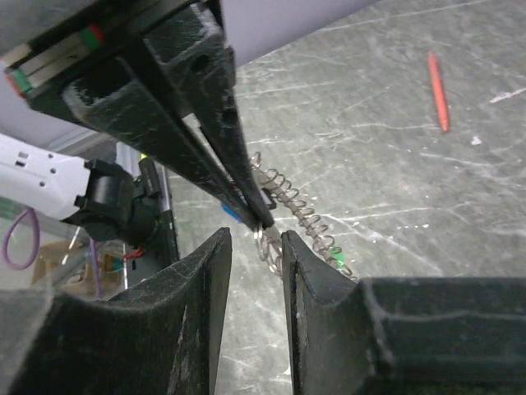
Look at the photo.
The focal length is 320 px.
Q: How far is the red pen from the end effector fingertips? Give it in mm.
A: 427
